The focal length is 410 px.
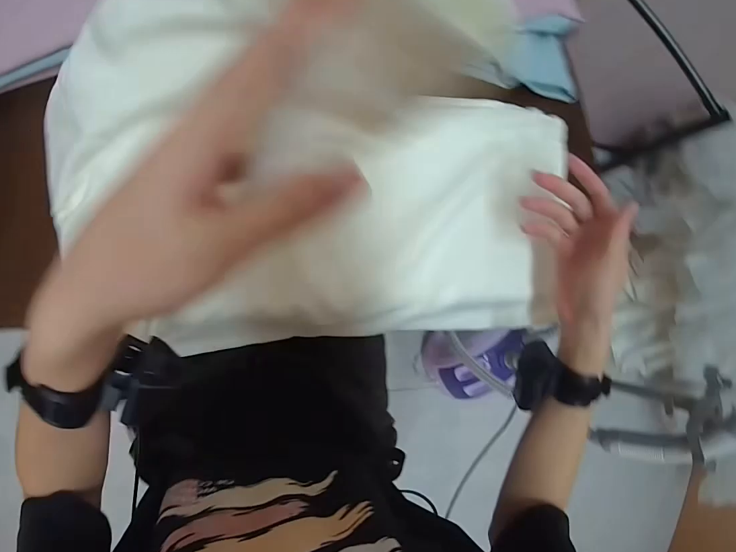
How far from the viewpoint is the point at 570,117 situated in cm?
46.3

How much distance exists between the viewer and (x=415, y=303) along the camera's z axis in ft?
1.324

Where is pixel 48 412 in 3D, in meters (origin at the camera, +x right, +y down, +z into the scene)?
(-0.164, 0.068, 0.158)

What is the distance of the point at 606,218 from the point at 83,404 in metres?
0.412

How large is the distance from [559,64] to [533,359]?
372 millimetres

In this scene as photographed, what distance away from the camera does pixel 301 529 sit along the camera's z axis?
0.261m

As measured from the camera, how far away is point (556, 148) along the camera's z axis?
0.428 meters

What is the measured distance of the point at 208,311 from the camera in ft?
1.207

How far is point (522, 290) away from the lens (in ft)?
1.413

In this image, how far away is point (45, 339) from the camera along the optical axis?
0.430 feet

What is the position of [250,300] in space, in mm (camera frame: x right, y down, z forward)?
(-107, 22, 367)

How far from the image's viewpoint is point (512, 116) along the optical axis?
0.416m

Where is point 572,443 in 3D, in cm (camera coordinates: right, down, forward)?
(21.6, 16.3, 36.2)

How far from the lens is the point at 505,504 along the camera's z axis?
39.7cm
